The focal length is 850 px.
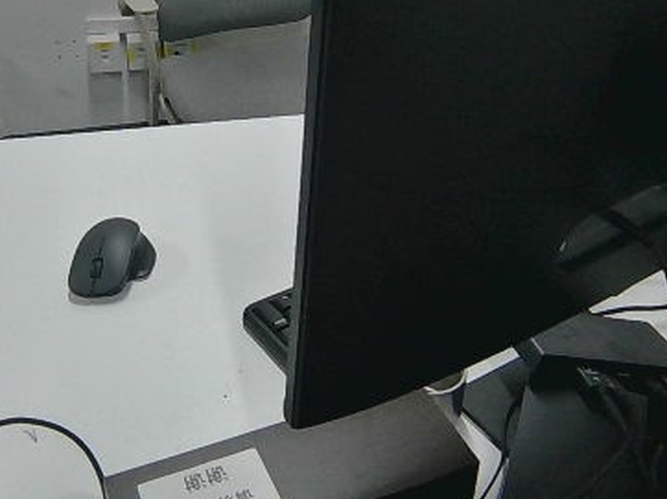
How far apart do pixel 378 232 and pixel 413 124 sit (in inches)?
2.34

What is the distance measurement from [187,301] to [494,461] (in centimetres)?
30.5

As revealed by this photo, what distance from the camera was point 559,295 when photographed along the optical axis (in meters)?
0.552

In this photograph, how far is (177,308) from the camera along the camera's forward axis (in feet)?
2.530

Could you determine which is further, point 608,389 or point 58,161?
point 58,161

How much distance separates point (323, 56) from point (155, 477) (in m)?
0.317

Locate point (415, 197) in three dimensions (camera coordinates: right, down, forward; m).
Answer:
(0.039, -0.025, 0.418)

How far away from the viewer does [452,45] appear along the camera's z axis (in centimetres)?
37.1

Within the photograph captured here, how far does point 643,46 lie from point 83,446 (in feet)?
1.430

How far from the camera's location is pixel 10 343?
0.729 meters

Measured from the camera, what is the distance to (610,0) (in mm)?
413

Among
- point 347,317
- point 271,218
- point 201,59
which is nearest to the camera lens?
point 347,317

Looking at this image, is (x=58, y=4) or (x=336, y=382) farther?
(x=58, y=4)

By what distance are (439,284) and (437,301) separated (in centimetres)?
1.3

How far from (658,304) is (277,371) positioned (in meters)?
0.346

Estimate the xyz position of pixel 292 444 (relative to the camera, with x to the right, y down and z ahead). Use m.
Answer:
(-0.028, 0.128, 0.566)

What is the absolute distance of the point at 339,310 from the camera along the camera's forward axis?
0.440 m

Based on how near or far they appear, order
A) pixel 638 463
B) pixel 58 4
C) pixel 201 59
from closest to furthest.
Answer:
pixel 638 463 → pixel 201 59 → pixel 58 4

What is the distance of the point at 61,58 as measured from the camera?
2.198m

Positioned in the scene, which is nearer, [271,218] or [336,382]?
[336,382]

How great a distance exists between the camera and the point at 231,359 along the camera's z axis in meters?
0.722

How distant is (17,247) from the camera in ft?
2.742

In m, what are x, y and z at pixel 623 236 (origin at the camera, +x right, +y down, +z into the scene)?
(0.181, -0.009, 0.556)
